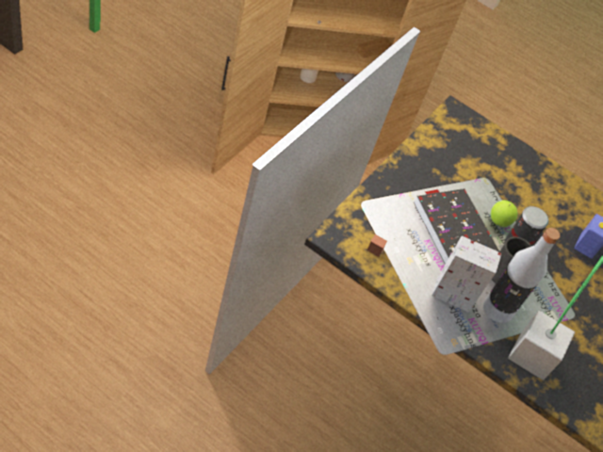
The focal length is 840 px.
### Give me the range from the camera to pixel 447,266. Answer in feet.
6.3 feet.

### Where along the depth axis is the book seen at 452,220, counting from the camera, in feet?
6.9 feet.

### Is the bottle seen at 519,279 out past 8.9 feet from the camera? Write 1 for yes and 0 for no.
0

